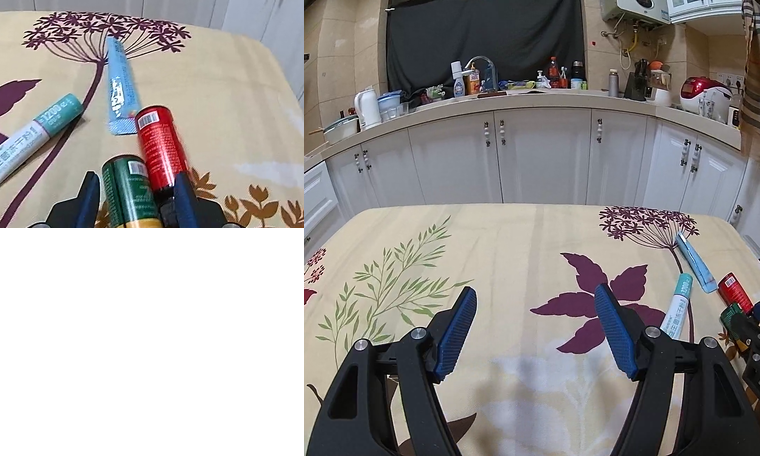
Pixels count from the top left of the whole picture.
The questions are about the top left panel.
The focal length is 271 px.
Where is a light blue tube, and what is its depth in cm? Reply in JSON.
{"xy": [120, 88], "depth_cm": 19.1}
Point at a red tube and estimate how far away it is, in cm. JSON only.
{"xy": [160, 148], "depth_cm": 14.7}
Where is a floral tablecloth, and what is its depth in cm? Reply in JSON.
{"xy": [246, 93], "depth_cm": 21.4}
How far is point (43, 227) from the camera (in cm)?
7.7
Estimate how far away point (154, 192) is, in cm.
13.3
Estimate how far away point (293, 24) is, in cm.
61.0
